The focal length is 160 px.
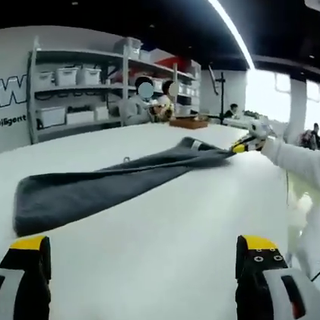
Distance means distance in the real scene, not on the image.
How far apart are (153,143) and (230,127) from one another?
1.262m

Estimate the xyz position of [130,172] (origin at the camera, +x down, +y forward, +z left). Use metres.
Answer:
(0.033, 0.431, 0.080)

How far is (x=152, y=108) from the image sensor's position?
1681mm

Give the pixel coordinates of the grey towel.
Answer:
(102, 187)

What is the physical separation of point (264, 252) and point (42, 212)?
33.1 cm

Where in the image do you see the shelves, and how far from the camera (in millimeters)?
(86, 84), 1909 millimeters

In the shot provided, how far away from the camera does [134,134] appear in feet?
3.383

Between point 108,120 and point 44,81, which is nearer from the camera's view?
point 44,81

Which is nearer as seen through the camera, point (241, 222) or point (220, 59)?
point (241, 222)

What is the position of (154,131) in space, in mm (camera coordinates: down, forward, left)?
(-201, 1144, 36)

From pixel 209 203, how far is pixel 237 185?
142 millimetres

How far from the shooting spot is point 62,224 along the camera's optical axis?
23.2cm

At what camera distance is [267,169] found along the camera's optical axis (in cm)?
53.9

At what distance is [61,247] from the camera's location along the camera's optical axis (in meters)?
0.184

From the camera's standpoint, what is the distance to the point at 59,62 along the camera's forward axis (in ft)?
6.252

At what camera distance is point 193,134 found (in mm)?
1123

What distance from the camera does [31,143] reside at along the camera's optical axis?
193.9 centimetres

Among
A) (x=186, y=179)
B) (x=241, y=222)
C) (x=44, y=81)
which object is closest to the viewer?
(x=241, y=222)

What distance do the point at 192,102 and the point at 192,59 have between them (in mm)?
1563
